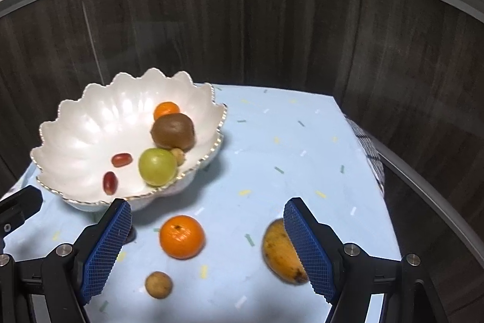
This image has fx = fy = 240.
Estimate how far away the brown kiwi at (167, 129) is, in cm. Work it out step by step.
Real span ≈ 6.0 cm
Edge pixels: (151, 128), (194, 133)
Span in pixels = √((194 - 151)² + (133 - 128)²) = 43 px
Distance from the camera = focal length · real span / span in pixels = 240 · 6.0 / 43 = 33.5 cm
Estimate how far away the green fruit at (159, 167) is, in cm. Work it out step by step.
Real span ≈ 4.7 cm
Edge pixels: (138, 167), (177, 167)
Span in pixels = 177 - 138 = 39 px
Distance from the camera = focal length · real span / span in pixels = 240 · 4.7 / 39 = 28.9 cm
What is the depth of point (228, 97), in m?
0.461
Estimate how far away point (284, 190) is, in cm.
28.6
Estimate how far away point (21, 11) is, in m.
0.368
